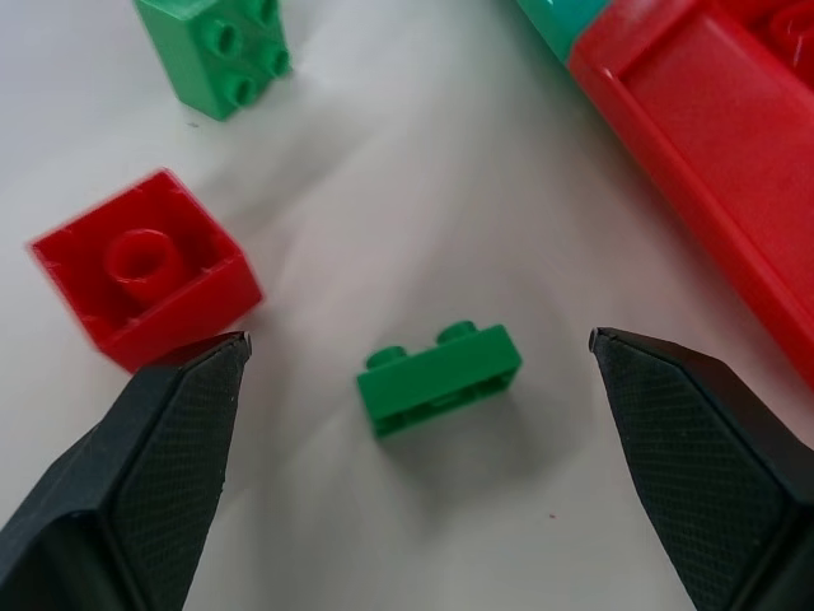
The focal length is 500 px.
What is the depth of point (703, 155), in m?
0.10
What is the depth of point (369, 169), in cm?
14.4
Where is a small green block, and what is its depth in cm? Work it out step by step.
Position in the image: (440, 381)
Edge pixels: (362, 401), (513, 342)
Apparent size = √((513 − 362)² + (401 − 342)²) = 162 px
Real size ≈ 3.2 cm
Distance from the camera = focal length × real size / apparent size = 500 × 3.2 / 162 = 9.9 cm
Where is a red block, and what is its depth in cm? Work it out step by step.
Position in the image: (145, 283)
Edge pixels: (76, 314), (224, 232)
Apparent size = √((224 − 76)² + (314 − 232)²) = 169 px
Real size ≈ 3.1 cm
Distance from the camera = focal length × real size / apparent size = 500 × 3.1 / 169 = 9.2 cm
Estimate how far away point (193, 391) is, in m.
0.07
